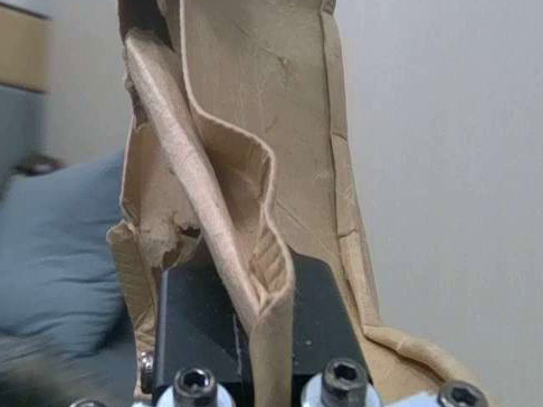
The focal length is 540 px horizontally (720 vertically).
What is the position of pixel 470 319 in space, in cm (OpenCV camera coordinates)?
(30.9, 13.9, 90.9)

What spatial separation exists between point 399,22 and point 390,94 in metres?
0.09

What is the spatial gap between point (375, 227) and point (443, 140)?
0.16 meters

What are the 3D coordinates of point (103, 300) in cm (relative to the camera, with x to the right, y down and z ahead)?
(-37.6, 16.3, 117.5)

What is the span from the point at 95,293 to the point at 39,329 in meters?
0.14

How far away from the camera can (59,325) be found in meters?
1.12

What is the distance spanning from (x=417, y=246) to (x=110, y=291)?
0.65m

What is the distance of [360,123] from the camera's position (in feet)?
3.40

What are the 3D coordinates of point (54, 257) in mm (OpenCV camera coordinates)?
(-515, 96, 1233)

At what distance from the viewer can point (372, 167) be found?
1023mm

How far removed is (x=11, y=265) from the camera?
4.191 feet

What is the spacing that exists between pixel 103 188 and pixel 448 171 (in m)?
0.77

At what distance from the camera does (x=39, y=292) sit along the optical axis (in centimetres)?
118.4

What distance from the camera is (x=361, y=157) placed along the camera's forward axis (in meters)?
1.04

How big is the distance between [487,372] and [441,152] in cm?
26.9

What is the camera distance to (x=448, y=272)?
0.93 meters

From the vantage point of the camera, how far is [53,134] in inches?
72.66

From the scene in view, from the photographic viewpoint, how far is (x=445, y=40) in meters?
0.93
